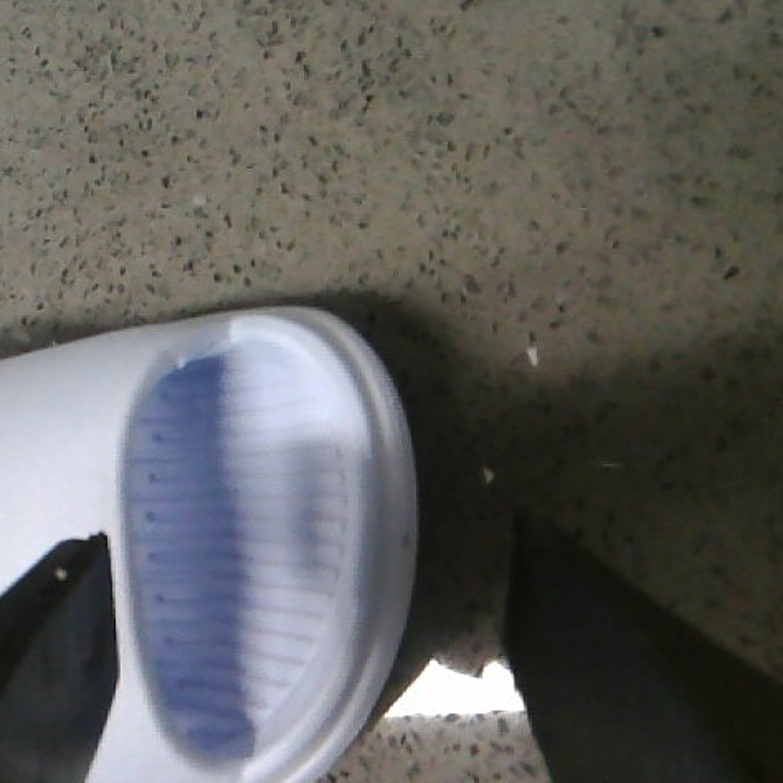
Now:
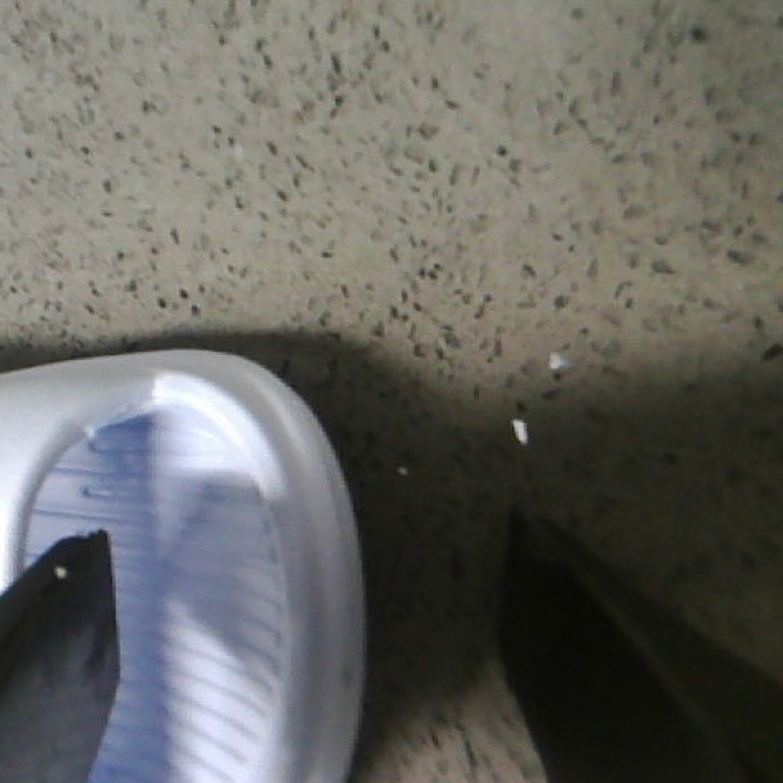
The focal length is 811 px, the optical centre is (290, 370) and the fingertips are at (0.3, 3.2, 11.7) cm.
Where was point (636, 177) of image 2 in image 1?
[616, 144]
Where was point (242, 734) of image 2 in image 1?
[307, 617]
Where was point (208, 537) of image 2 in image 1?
[284, 455]
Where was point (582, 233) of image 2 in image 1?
[575, 191]
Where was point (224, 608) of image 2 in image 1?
[294, 514]
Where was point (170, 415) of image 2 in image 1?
[246, 351]
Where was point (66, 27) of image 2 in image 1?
[126, 50]
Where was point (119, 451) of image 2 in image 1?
[189, 398]
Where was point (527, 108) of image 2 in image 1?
[526, 95]
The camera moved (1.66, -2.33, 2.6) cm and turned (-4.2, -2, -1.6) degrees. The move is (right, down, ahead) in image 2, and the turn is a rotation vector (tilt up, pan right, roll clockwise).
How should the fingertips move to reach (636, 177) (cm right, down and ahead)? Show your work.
Same point in image 1: (616, 144)
Lens distortion: small
Without the rotation = (616, 144) rotated by (4.2, 2, 1.6) degrees = (665, 85)
Disparity in y = 85 - 177 = -92 px
Pixels from centre = 85 - 370 = -285 px
Depth = (focal length * move down - pixels from centre * move ahead) / disparity = (811 * (-2.33) - (-285) * 2.6) / (-92) = (-1889.63 - (-741)) / (-92) = -1148.63 / (-92) = 12.5 cm
Right of the camera = (x - centre x) * depth / focal length = (636 - 290) * 12.5 / 811 = 5.3 cm
Down from the camera = (y - centre y) * depth / focal length = (177 - 370) * 12.5 / 811 = -3.0 cm
Offset = (right, down, depth) - fingertips = (5.3, -3.0, 12.5) - (0.3, 3.2, 11.7) = (5.0, -6.2, 0.8) cm
Is that point where the fingertips would close? no
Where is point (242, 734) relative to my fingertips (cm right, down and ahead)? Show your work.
Same point in image 1: (307, 617)
Lens distortion: small
Without the rotation = (307, 617) rotated by (4.2, 2, 1.6) degrees = (329, 554)
Disparity in y = 554 - 734 = -180 px
Pixels from centre = 554 - 370 = 184 px
Depth = (focal length * move down - pixels from centre * move ahead) / disparity = (811 * (-2.33) - 184 * 2.6) / (-180) = (-1889.63 - 478.4) / (-180) = -2368.03 / (-180) = 13.2 cm
Right of the camera = (x - centre x) * depth / focal length = (242 - 290) * 13.2 / 811 = -0.8 cm
Down from the camera = (y - centre y) * depth / focal length = (734 - 370) * 13.2 / 811 = 5.9 cm
Offset = (right, down, depth) - fingertips = (-0.8, 5.9, 13.2) - (0.3, 3.2, 11.7) = (-1.1, 2.7, 1.5) cm
Is that point where the fingertips would close? no
